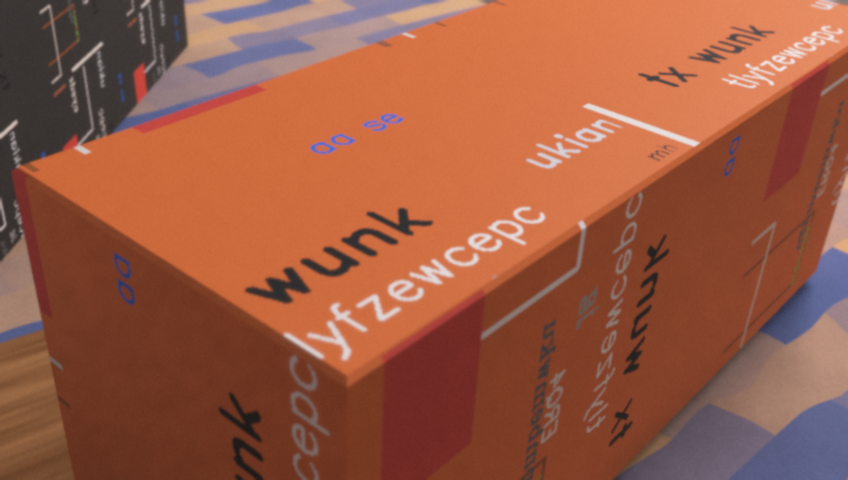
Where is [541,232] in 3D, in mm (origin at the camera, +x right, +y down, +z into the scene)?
(17, -1, 137)

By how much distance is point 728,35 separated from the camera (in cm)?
21.3

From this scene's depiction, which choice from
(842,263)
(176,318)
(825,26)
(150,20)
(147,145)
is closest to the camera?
(176,318)

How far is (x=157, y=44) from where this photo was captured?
362mm

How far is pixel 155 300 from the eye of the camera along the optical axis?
5.17 inches

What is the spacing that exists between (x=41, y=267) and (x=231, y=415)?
4.7 centimetres

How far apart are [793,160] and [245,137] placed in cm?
12.2

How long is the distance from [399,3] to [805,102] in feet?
0.947

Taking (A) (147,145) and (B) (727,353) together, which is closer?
(A) (147,145)

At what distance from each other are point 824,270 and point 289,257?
19.7 centimetres

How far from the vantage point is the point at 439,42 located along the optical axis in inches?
7.91

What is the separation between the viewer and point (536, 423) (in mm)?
155

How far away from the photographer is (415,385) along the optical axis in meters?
0.120

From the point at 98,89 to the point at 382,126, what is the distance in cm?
17.9

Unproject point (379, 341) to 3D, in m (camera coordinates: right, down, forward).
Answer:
(-0.005, 0.012, 0.114)

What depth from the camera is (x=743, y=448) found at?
21.1 cm

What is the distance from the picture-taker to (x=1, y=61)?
24.9 cm

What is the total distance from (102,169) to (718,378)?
153 millimetres

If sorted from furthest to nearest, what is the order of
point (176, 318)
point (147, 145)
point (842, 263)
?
point (842, 263) > point (147, 145) > point (176, 318)

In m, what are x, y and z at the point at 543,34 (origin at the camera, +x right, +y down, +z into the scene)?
(0.026, -0.045, 0.208)

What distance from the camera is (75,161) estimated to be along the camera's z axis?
0.489 ft

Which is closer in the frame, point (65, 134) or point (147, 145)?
point (147, 145)

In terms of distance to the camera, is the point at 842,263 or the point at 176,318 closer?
the point at 176,318
